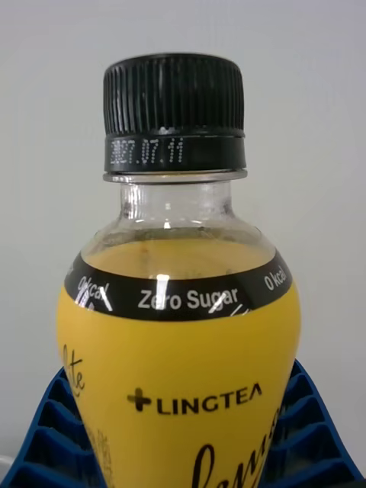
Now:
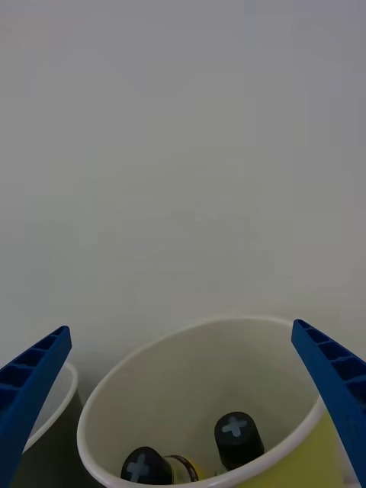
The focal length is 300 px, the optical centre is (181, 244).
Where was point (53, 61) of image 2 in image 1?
out of view
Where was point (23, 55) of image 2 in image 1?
out of view
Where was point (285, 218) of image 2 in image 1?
out of view
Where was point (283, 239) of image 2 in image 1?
out of view
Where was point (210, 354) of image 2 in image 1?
out of view
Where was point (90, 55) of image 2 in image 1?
out of view
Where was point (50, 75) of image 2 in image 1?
out of view
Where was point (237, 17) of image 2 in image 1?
out of view
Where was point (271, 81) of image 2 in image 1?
out of view
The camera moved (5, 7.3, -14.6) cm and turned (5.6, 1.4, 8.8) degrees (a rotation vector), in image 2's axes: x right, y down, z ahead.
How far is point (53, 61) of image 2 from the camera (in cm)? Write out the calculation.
Same point in image 1: out of view, so can't triangulate
Depth ~ 32.7 cm
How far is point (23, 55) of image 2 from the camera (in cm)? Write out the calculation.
Same point in image 1: out of view, so can't triangulate
Depth ~ 33.3 cm
